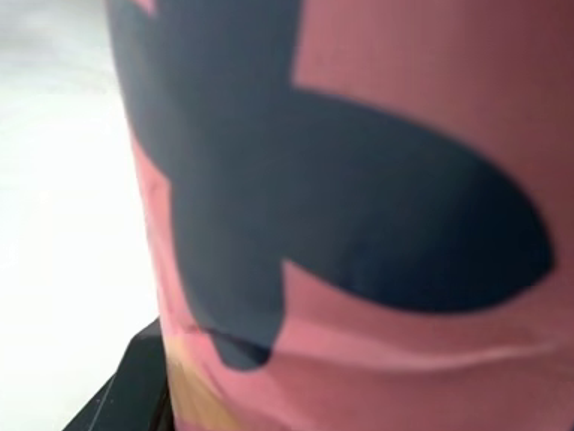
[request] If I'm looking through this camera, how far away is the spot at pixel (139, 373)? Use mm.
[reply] Maybe 71 millimetres.
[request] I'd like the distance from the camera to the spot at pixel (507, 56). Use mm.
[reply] About 43 millimetres from the camera.
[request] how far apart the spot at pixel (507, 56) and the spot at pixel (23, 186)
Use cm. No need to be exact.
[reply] Roughly 14 centimetres in a straight line.
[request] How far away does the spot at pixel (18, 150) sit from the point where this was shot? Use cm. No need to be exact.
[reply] Roughly 17 centimetres.
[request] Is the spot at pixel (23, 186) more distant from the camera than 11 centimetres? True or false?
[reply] true
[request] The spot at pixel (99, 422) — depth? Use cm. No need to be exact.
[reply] About 7 centimetres from the camera.
